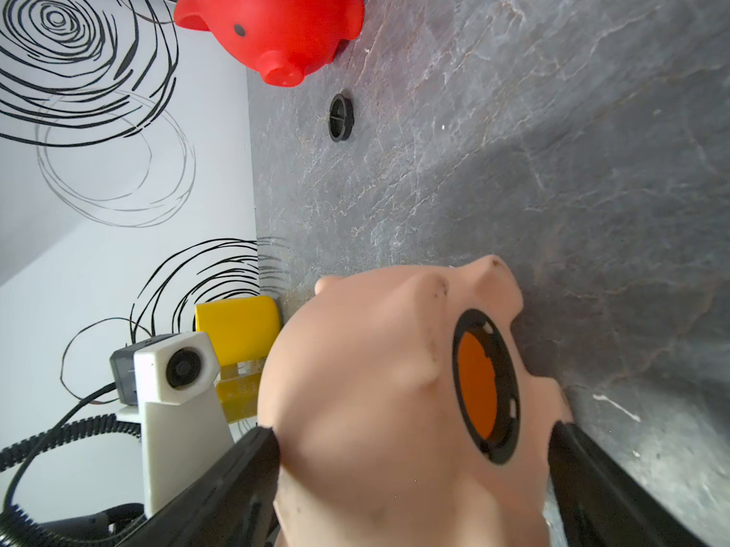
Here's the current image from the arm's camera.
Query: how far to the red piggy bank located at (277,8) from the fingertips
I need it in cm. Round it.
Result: approx 24 centimetres
